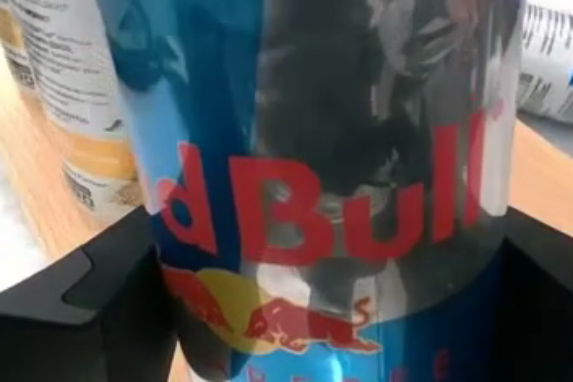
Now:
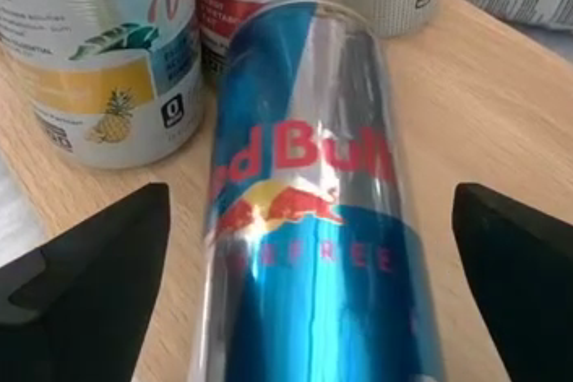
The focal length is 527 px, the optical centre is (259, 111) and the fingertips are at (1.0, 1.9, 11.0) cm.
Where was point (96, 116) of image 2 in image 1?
[122, 181]
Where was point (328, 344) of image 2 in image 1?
out of view
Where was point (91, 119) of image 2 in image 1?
[116, 184]
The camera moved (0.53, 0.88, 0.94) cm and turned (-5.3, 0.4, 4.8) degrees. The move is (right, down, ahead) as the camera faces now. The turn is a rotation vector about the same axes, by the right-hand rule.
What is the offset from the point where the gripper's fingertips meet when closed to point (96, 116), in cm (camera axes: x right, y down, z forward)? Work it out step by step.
Match in image 1: (122, 181)
Lens distortion: small
With the camera's turn undone = (122, 181) rotated by (5.3, -0.4, -4.8) degrees = (124, 143)
Shift in x = 124 - 96 = 28 px
Pixels from centre = 124 - 259 = -135 px
Depth = (focal length * move right - pixels from centre * move ahead) / shift = (527 * 0.53 - (-135) * 0.94) / 28 = (279.31 - (-126.9)) / 28 = 406.21 / 28 = 14.5 cm
Right of the camera = (x - centre x) * depth / focal length = (96 - 259) * 14.5 / 527 = -4.5 cm
Down from the camera = (y - centre y) * depth / focal length = (116 - 111) * 14.5 / 527 = 0.1 cm
Offset = (right, down, depth) - fingertips = (-4.5, 0.1, 14.5) - (1.0, 1.9, 11.0) = (-5.5, -1.8, 3.5) cm
Between the fingers? no
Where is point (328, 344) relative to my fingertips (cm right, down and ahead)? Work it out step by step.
Match in image 1: out of view, so can't triangulate
Depth by eye: about 8.6 cm
Right of the camera = (x - centre x) * depth / focal length = (328 - 259) * 8.6 / 527 = 1.1 cm
Down from the camera = (y - centre y) * depth / focal length = (344 - 111) * 8.6 / 527 = 3.8 cm
Offset = (right, down, depth) - fingertips = (1.1, 3.8, 8.6) - (1.0, 1.9, 11.0) = (0.1, 1.9, -2.4) cm
Between the fingers? maybe
